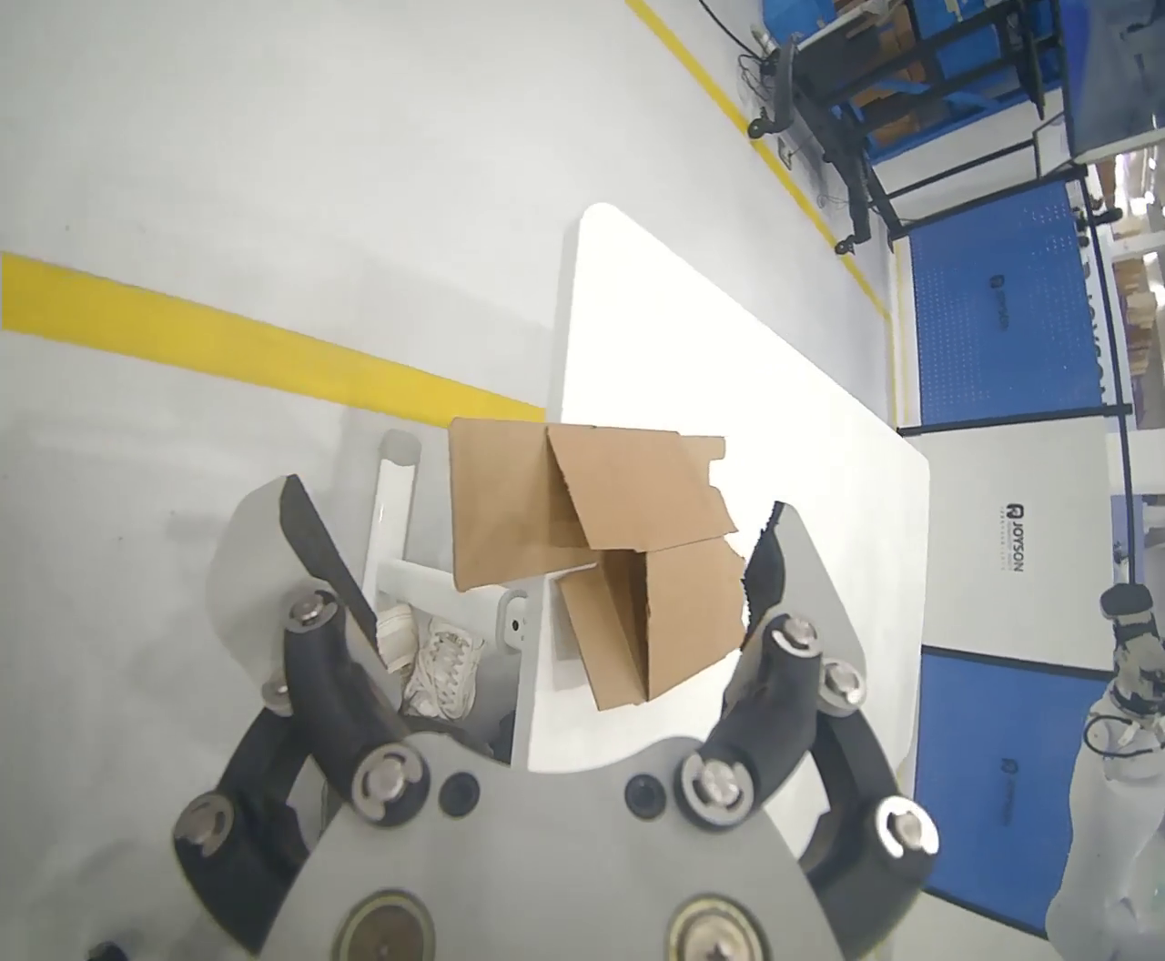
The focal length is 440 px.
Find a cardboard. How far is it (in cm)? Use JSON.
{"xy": [543, 499], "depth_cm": 22.0}
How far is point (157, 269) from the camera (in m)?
0.583
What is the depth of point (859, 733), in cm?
7.8
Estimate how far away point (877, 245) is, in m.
2.888
